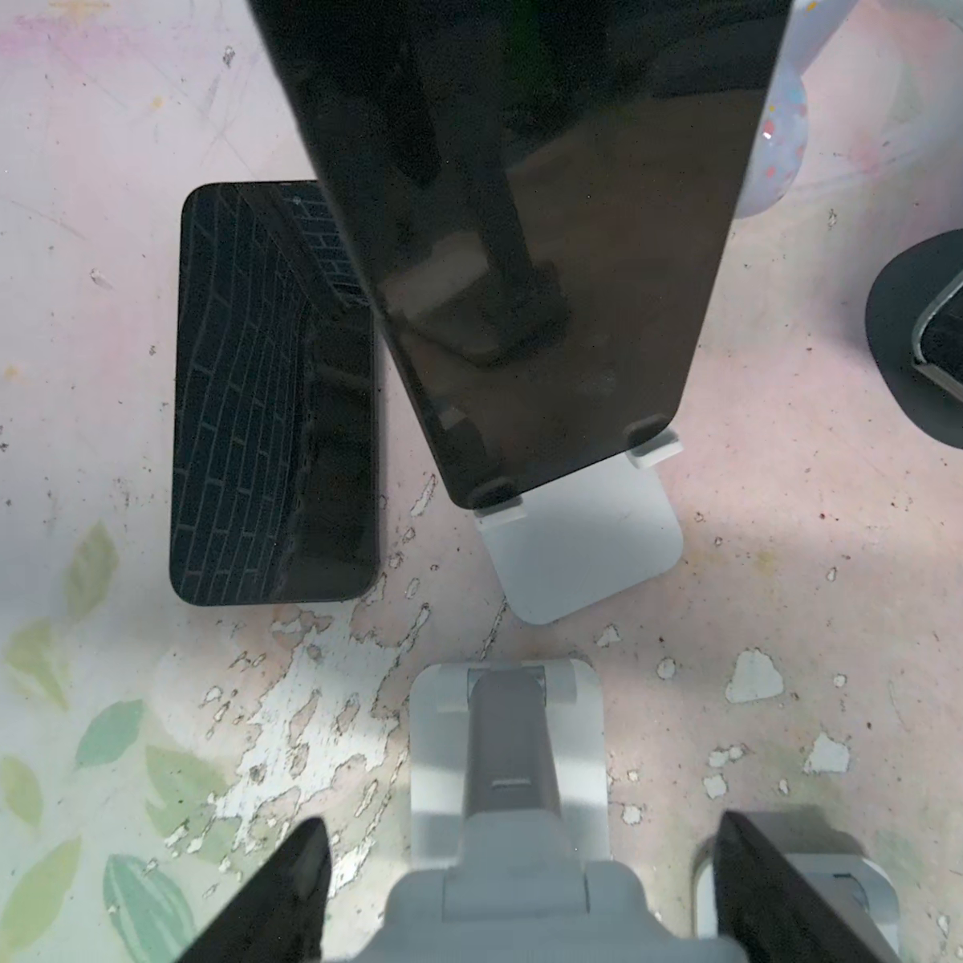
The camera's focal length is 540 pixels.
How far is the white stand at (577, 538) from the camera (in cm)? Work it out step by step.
Physical span: about 6.6 cm
Edges: (497, 574), (668, 499)
Apparent span = sqrt((668 - 497)^2 + (574 - 499)^2) = 187 px
Depth = focal length * physical span / apparent span = 540 * 6.6 / 187 = 19.1 cm
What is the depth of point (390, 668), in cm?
19.3
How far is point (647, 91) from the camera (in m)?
0.079
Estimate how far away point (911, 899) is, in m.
0.187
